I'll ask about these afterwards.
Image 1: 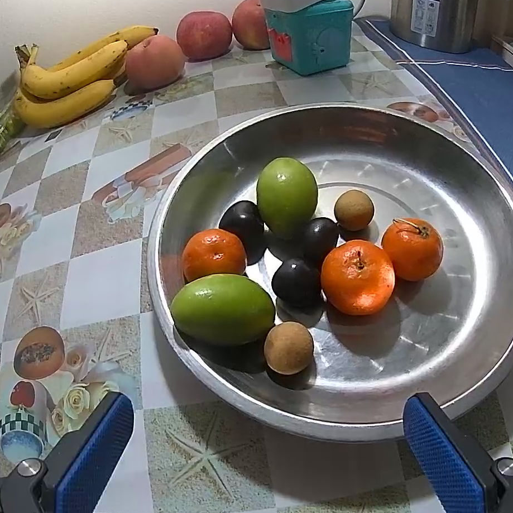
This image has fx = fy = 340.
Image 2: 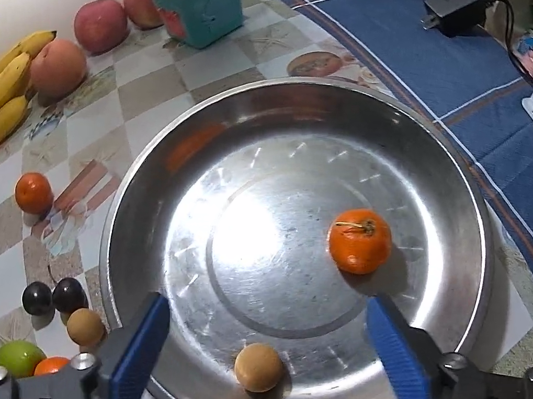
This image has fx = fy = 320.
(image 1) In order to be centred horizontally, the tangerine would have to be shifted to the left.
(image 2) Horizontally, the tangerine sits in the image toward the right.
